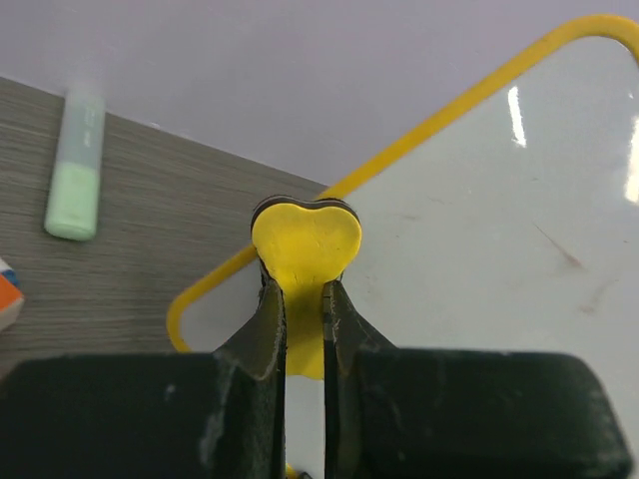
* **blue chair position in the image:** Can't see any blue chair.
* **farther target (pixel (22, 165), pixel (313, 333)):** Pixel (22, 165).
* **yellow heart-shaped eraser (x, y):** (306, 239)
